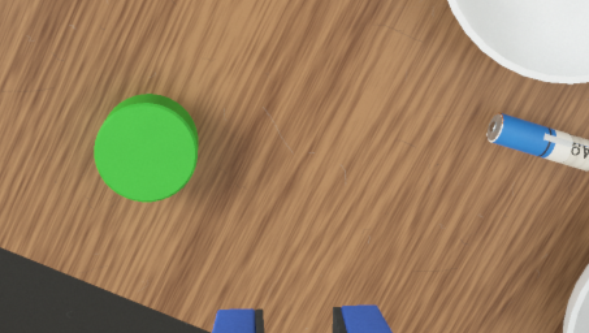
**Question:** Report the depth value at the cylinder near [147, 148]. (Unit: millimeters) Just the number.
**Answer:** 313

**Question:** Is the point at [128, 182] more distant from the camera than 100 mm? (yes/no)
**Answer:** Yes

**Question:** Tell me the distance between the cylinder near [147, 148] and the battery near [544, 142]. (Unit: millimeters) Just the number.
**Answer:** 179

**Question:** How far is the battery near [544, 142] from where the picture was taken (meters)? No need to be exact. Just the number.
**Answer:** 0.34

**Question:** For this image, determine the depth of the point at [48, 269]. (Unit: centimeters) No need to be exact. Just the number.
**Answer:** 35

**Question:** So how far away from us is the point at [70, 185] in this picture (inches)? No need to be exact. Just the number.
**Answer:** 13

